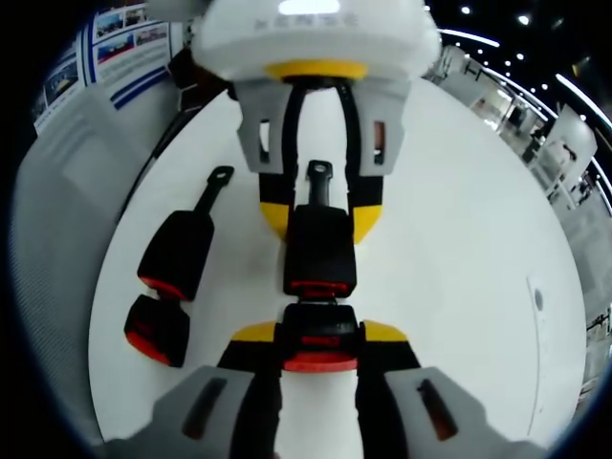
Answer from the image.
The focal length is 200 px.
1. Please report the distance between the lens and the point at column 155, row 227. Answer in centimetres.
about 17.2 cm
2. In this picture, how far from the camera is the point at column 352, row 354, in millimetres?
about 103 mm
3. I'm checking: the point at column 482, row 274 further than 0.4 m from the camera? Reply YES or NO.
NO
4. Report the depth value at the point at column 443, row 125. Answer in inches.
about 16.5 in
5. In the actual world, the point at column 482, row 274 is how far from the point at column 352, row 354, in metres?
about 0.196 m
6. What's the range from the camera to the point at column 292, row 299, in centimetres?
about 15.1 cm
